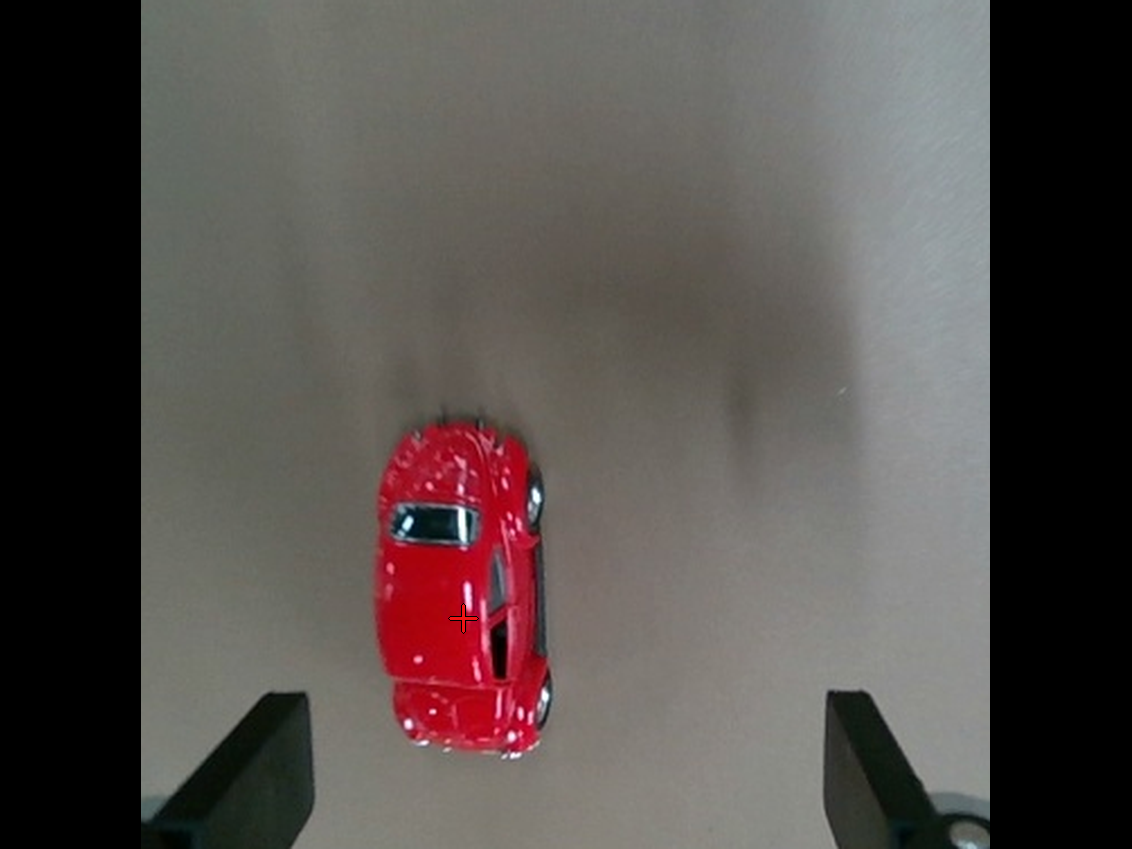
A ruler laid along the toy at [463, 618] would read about 3.1 inches.
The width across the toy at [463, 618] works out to 1.6 inches.
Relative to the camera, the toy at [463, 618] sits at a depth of 7.5 inches.
